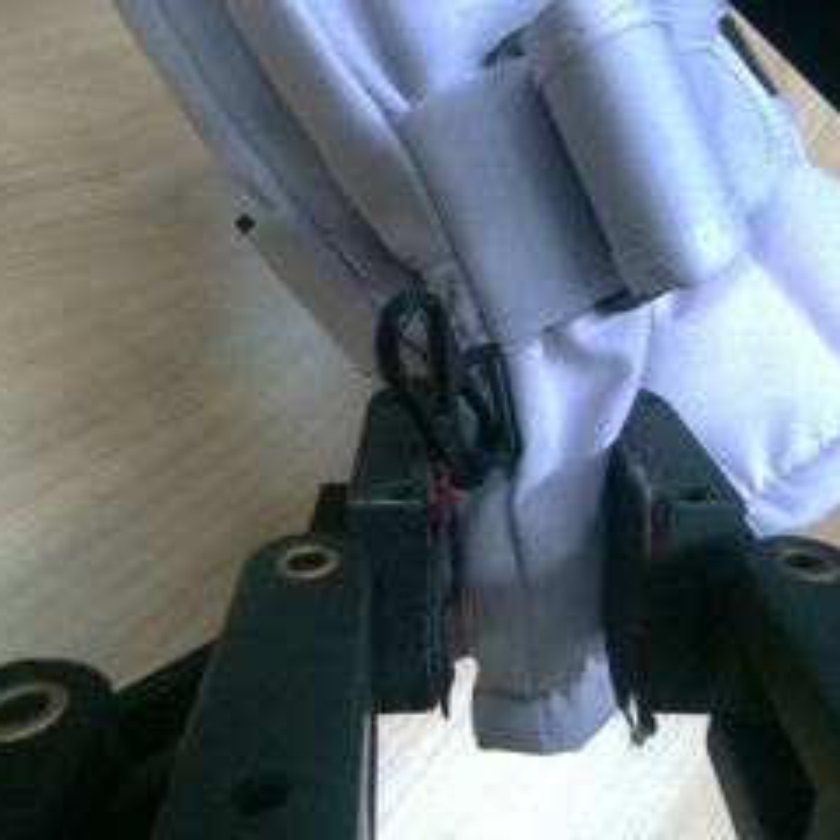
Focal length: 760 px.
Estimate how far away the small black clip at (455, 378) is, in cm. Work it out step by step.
Real span ≈ 1.2 cm
Endpoints: (407, 409), (499, 352)
Span in the image = √((499 - 407)² + (409 - 352)²) = 108 px
Distance = focal length · real span / span in the image = 760 · 1.2 / 108 = 8.4 cm
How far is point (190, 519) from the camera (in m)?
0.19
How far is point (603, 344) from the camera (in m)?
0.09
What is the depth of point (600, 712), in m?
0.10
